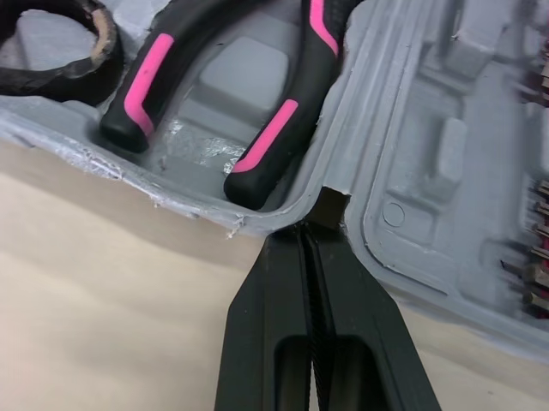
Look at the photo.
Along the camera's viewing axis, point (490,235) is 10.6 centimetres out.
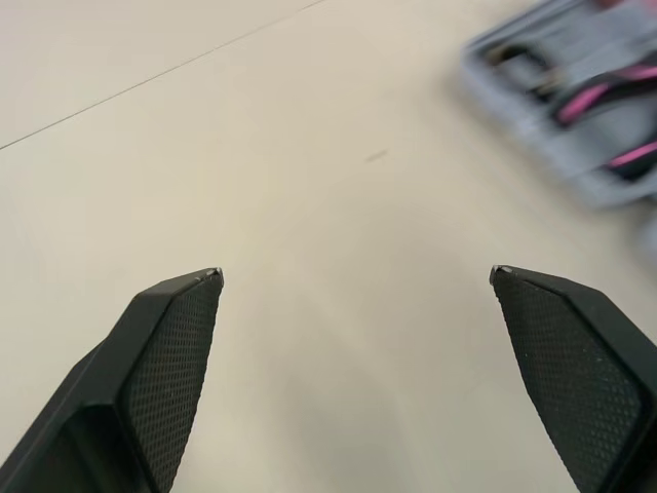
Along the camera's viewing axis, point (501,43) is 23.4 centimetres out.
